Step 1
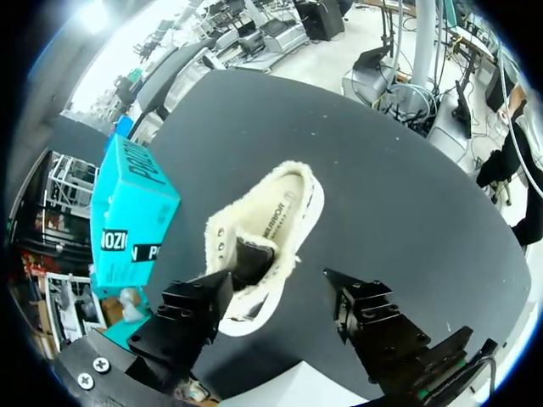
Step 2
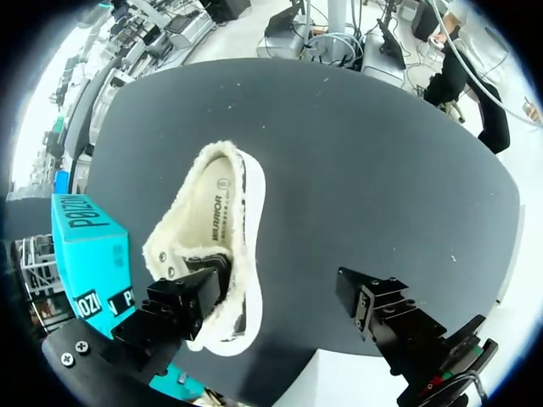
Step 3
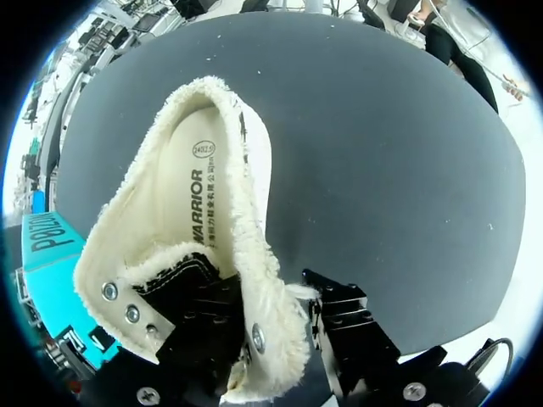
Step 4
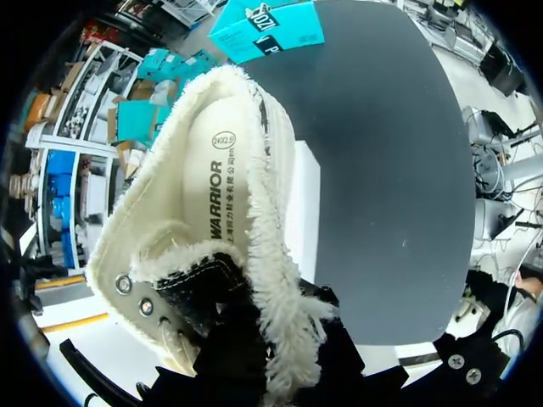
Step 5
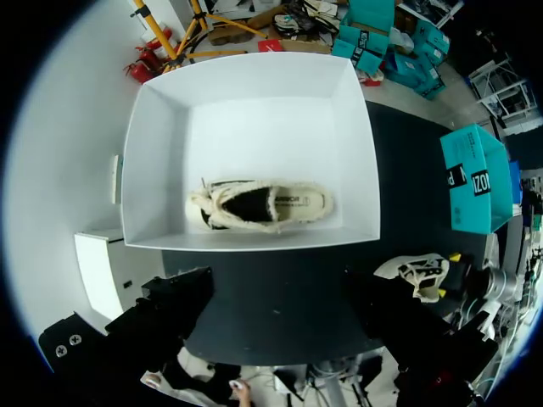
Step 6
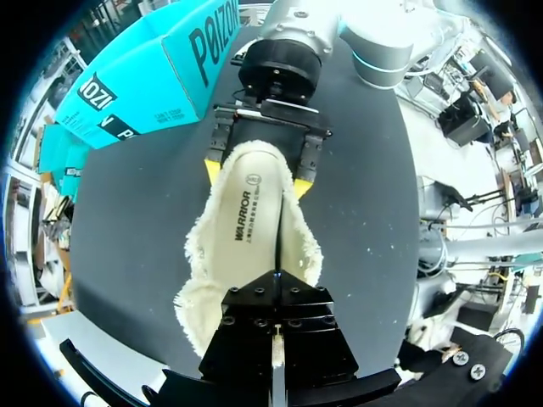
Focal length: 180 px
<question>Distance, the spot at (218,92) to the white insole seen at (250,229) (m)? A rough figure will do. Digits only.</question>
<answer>0.23</answer>
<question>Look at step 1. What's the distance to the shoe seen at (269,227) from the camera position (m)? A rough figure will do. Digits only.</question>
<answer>0.24</answer>
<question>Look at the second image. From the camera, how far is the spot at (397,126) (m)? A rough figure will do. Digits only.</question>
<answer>0.17</answer>
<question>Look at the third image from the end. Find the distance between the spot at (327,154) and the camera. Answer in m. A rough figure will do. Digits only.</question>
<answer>0.34</answer>
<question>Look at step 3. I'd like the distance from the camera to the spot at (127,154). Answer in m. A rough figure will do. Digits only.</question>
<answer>0.14</answer>
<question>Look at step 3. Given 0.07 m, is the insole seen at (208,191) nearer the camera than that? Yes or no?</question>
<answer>No</answer>
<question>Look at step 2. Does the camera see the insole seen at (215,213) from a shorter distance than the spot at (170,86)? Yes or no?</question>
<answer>Yes</answer>
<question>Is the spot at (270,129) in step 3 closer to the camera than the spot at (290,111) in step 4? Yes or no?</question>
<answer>Yes</answer>
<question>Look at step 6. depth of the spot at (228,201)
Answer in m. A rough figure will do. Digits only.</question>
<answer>0.18</answer>
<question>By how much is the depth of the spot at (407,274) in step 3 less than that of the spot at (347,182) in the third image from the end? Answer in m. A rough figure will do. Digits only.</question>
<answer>0.21</answer>
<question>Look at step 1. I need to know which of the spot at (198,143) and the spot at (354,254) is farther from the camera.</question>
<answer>spot at (198,143)</answer>
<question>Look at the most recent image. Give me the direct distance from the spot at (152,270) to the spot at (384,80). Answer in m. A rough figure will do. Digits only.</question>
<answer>0.48</answer>
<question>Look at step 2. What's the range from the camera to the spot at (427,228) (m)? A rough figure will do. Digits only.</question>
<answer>0.16</answer>
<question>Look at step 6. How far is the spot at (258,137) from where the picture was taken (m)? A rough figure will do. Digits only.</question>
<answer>0.23</answer>
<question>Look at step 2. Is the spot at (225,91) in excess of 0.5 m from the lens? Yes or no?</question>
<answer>No</answer>
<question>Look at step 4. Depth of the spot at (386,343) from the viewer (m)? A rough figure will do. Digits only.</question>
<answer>0.27</answer>
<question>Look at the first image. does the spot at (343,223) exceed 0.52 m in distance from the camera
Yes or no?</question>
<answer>No</answer>
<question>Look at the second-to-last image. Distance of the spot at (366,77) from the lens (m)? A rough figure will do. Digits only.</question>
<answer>0.94</answer>
